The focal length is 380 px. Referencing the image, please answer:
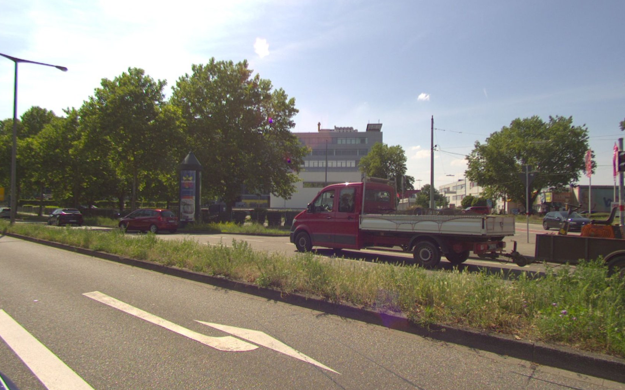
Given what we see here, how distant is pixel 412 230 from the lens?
9809 millimetres

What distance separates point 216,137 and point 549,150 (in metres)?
68.3

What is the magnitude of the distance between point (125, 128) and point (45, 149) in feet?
53.9

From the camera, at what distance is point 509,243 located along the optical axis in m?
8.63

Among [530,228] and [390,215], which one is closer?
[530,228]

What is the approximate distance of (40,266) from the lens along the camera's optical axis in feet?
29.3

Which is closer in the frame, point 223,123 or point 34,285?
point 34,285

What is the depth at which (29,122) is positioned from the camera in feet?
163

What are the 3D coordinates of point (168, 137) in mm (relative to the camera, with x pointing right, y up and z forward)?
(-11083, 4271, 28870)

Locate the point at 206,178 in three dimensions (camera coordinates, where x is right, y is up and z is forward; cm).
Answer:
(-943, 145, 3354)

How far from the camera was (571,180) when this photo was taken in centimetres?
7866

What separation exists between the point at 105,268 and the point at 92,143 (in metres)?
25.6

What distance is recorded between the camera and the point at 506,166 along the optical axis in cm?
7965

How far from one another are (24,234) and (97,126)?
16.1m

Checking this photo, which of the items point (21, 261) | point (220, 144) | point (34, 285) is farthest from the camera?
point (220, 144)

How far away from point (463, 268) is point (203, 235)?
56.4 feet

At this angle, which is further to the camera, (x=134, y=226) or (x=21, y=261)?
(x=134, y=226)

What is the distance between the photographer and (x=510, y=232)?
8.18 metres

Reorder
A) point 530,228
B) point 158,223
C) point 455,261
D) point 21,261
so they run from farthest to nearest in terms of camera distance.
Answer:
1. point 158,223
2. point 21,261
3. point 455,261
4. point 530,228

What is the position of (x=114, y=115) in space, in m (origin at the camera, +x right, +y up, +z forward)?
(-15.91, 6.19, 30.05)

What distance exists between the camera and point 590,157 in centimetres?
6624

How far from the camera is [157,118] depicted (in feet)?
98.6

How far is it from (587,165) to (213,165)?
64.6 meters
